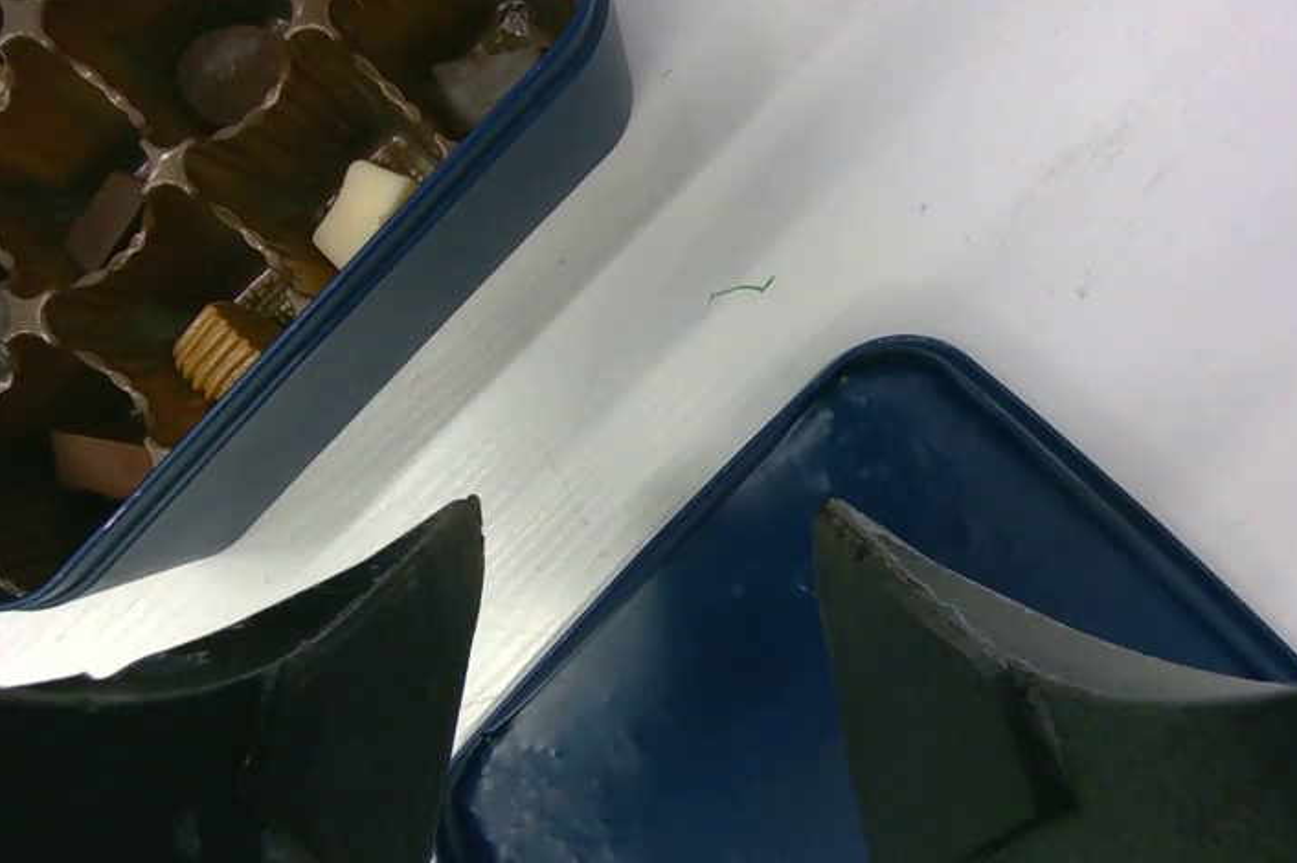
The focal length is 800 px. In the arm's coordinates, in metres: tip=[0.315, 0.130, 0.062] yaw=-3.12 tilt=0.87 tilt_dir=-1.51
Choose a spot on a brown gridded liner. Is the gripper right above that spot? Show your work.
Brown gridded liner: pixel (26, 340)
Where the gripper would land: (657, 486)
Offset right in the image ~ -0.130 m
Offset up in the image ~ 0.035 m
Image right, in the arm's axes = (cos(yaw), sin(yaw)) = (cos(-3.12), sin(-3.12)) = (-1.000, -0.022)
Image up, in the arm's axes = (-sin(yaw), cos(yaw)) = (0.022, -1.000)
Move = offset right * image right + offset up * image up = -0.130 * (-1.000, -0.022) + 0.035 * (0.022, -1.000) = (0.131, -0.032) m
Target = tip + move = (0.315, 0.130) + (0.131, -0.032) = (0.446, 0.098) m
Length of the move = sqrt(0.131**2 + (-0.032)**2) = 0.135 m
Lined up (within 0.02 m)? 0.135 >= 0.02, so no
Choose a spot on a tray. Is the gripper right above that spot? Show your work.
Tray: pixel (654, 753)
Where the gripper would land: (657, 486)
Offset right in the image ~ -0.002 m
Offset up in the image ~ -0.070 m
Image right, in the arm's axes = (cos(yaw), sin(yaw)) = (cos(-3.12), sin(-3.12)) = (-1.000, -0.022)
Image up, in the arm's axes = (-sin(yaw), cos(yaw)) = (0.022, -1.000)
Move = offset right * image right + offset up * image up = -0.002 * (-1.000, -0.022) + (-0.070) * (0.022, -1.000) = (0.000, 0.070) m
Target = tip + move = (0.315, 0.130) + (0.000, 0.070) = (0.315, 0.200) m
Length of the move = sqrt(0.000**2 + 0.070**2) = 0.070 m
Lined up (within 0.02 m)? 0.070 >= 0.02, so no
